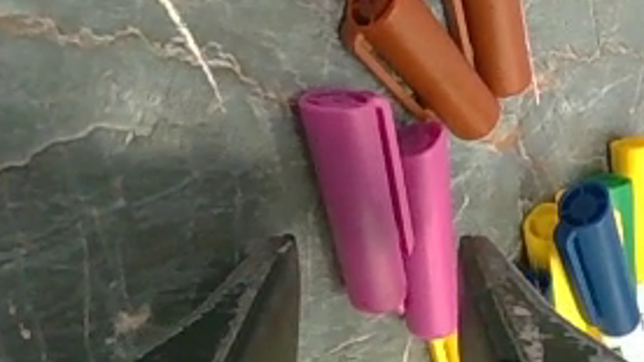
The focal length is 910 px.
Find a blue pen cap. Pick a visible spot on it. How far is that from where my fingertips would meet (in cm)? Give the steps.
Where the fingertips would meet: at (376, 256), depth ≈ 14.9 cm
Blue pen cap: at (586, 234), depth ≈ 18.9 cm
Ahead = object depth - fingertip depth = 18.9 - 14.9 = 4.0 cm
Right of the fingertips ≈ 4.3 cm
Down from the fingertips ≈ 0.1 cm
Distance = sqrt(ahead^2 + right^2 + down^2) = sqrt(4.0^2 + 4.3^2 + 0.1^2) = 5.9 cm
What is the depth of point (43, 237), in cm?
11.8
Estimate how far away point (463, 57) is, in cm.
16.3
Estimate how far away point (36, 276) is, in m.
0.119
